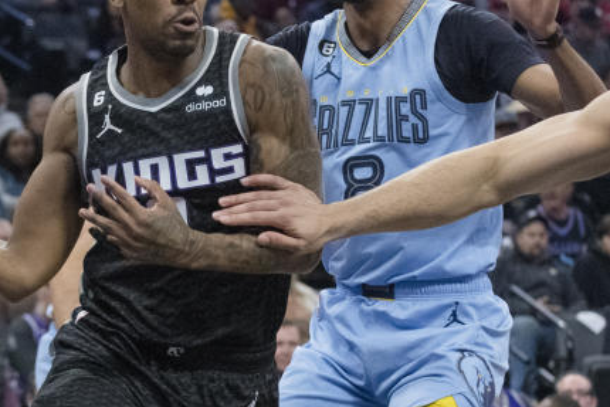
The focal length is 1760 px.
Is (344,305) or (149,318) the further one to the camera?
(344,305)

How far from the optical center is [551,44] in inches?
199

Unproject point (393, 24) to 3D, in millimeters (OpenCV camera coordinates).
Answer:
(268, -540, 5348)

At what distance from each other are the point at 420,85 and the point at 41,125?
8.07 m

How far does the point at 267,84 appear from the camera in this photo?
4.38 m

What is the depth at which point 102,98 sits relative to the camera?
173 inches

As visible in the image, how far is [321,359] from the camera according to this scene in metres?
5.14

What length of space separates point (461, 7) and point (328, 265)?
0.87 meters

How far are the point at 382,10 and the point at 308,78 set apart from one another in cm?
30

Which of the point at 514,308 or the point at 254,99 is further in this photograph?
the point at 514,308

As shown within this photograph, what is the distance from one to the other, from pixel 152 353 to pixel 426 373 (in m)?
0.96

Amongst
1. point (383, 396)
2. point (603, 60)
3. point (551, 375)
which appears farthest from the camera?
point (603, 60)

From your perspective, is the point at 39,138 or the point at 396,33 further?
the point at 39,138

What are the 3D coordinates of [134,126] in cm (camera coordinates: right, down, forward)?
(-42, -19, 434)

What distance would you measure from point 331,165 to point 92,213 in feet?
4.62

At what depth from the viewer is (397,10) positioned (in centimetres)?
536

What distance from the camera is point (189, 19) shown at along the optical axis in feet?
14.2

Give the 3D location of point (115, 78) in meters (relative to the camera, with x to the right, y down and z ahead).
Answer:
(-0.48, -0.31, 4.45)

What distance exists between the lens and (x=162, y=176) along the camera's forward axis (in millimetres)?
4306

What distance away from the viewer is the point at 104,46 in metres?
15.1

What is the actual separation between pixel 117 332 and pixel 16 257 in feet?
1.08

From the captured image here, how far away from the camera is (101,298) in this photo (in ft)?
14.4

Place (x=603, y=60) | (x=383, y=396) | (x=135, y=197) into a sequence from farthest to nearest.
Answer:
(x=603, y=60)
(x=383, y=396)
(x=135, y=197)
